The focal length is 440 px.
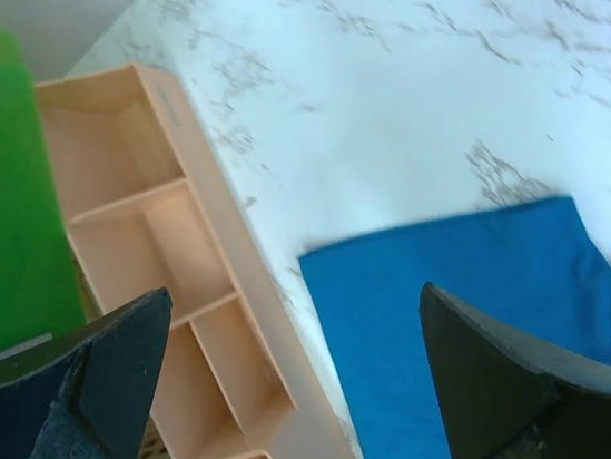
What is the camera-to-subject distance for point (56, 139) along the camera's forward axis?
0.889ft

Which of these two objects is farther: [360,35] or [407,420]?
[407,420]

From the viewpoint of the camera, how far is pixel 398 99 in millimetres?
264

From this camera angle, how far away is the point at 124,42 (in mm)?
320

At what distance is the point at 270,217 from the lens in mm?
302

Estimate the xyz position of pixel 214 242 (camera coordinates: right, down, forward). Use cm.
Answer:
(-6.2, 0.9, 29.6)

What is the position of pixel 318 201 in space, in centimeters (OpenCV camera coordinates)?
(0.9, -1.9, 28.9)

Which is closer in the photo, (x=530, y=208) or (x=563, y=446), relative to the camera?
(x=563, y=446)

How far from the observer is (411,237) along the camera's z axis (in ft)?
0.892

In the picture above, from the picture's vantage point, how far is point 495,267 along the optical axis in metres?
0.258

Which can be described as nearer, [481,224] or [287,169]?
[481,224]

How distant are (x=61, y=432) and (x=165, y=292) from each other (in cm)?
6.6

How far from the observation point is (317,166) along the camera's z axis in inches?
11.27

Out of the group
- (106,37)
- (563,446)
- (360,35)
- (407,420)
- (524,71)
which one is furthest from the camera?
(106,37)

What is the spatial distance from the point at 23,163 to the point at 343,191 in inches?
7.12

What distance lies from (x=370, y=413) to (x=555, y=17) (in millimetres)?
262

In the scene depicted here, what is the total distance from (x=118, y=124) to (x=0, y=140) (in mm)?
115

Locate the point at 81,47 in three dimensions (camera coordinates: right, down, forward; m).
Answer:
(-0.166, -0.135, 0.322)

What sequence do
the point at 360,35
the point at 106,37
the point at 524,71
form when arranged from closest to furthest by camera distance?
the point at 524,71 < the point at 360,35 < the point at 106,37

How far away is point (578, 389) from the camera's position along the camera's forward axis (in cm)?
6.5

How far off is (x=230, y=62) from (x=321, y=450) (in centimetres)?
26.1

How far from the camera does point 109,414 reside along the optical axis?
9.8 cm

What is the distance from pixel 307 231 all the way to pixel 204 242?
0.071 metres
